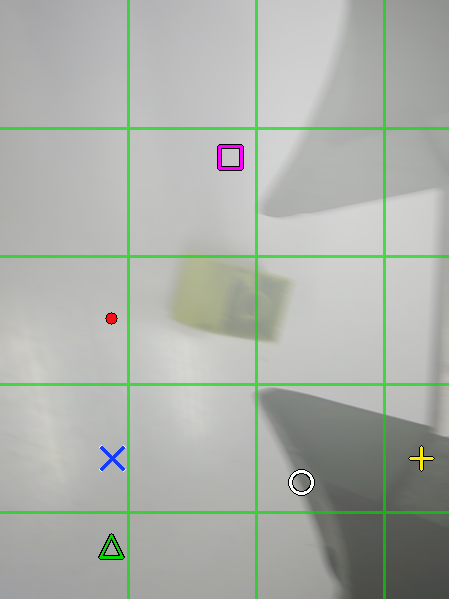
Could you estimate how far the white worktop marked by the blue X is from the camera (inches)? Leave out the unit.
7
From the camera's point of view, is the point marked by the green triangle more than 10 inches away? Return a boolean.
False
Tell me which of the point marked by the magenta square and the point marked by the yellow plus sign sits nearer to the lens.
point marked by the yellow plus sign
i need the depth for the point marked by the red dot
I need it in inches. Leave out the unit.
6
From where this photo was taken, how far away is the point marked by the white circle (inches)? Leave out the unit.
4
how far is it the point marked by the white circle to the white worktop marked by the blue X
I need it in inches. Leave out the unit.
4
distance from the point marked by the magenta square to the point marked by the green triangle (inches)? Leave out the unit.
8
